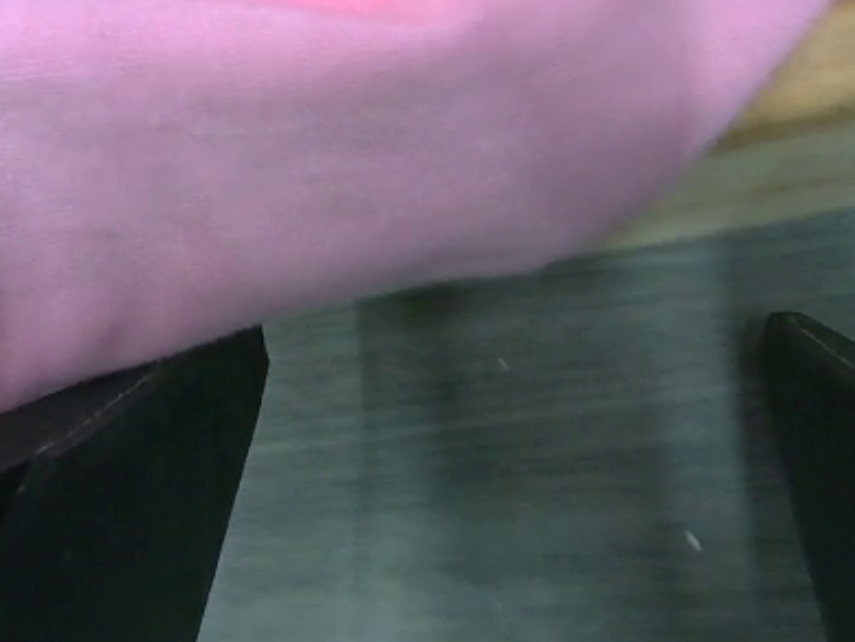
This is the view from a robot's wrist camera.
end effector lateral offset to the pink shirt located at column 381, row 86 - Left: 1.3 centimeters.
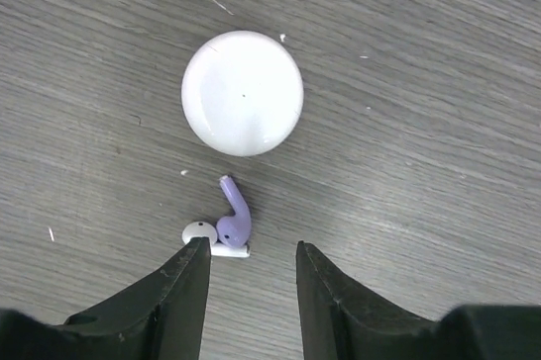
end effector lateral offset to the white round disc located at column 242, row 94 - Left: 0.4 centimeters.
